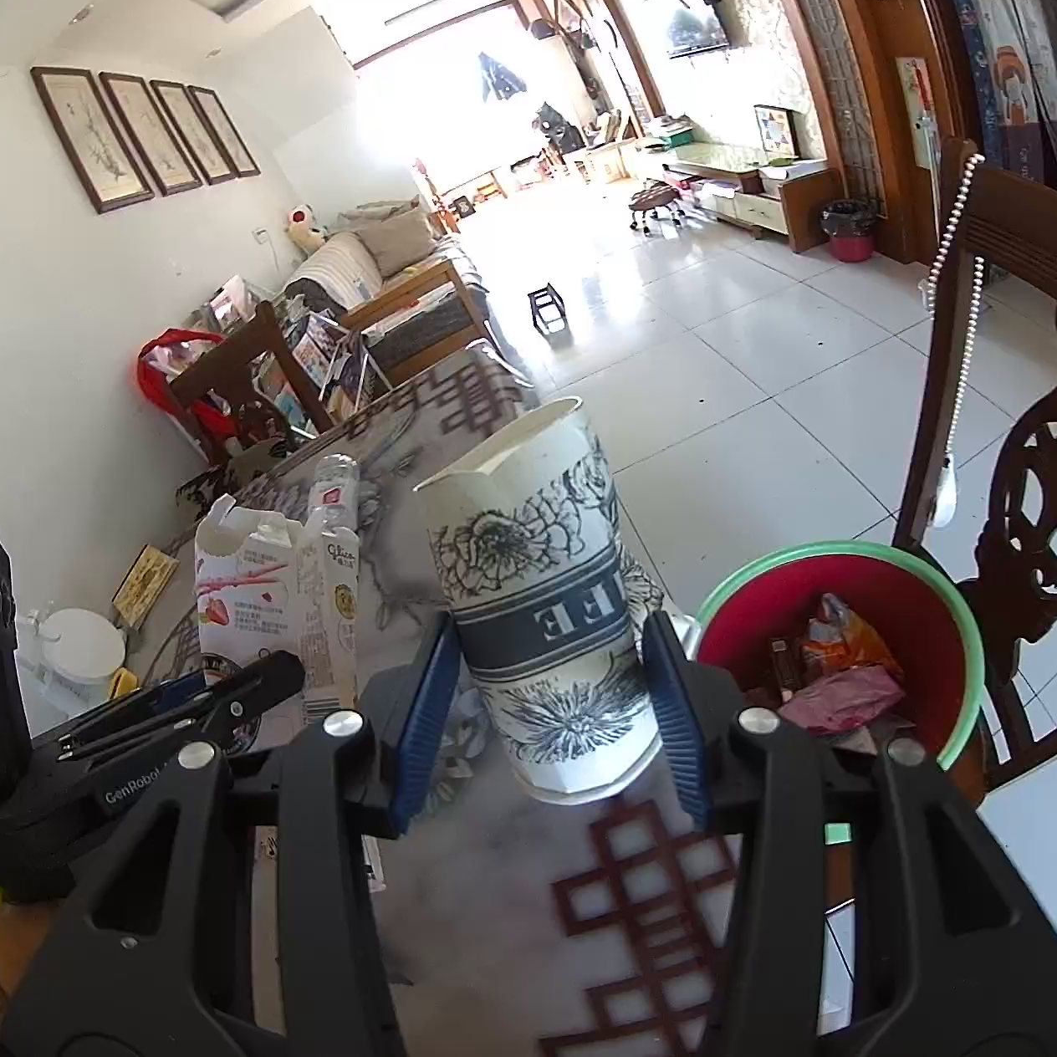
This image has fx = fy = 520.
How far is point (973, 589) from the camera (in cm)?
41.0
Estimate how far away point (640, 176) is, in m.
3.609
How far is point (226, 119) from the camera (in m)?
2.044
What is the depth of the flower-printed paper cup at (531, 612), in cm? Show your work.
Physical size ~ 4.0 cm
Endpoints: (458, 634), (626, 586)
Apparent size = sqrt((626 - 458)**2 + (634 - 586)**2) = 175 px
Depth = focal length * physical size / apparent size = 520 * 4.0 / 175 = 11.9 cm
